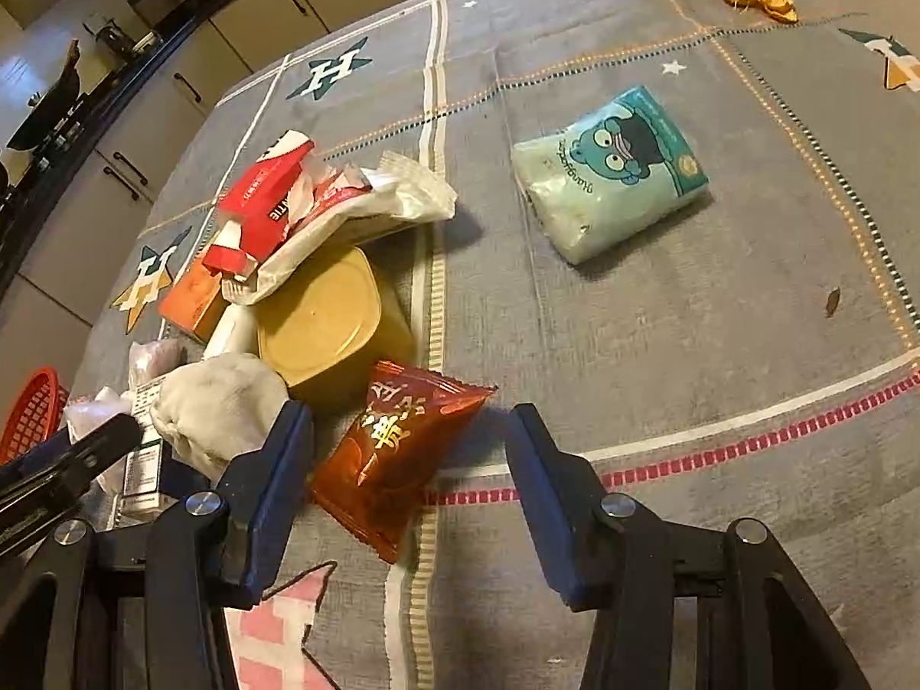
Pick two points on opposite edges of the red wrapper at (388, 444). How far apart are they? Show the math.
Real size ≈ 3.3 cm
Edges: (353, 424), (435, 471)
Size in the image = √((435 - 353)² + (471 - 424)²) = 95 px
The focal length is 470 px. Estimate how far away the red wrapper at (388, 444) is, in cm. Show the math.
Distance = focal length × real size / size in the image = 470 × 3.3 / 95 = 16.3 cm
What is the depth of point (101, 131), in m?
0.988
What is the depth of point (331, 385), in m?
0.194
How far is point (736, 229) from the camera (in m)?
0.163
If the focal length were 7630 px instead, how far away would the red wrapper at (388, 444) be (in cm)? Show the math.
Distance = focal length × real size / size in the image = 7630 × 3.3 / 95 = 265.0 cm
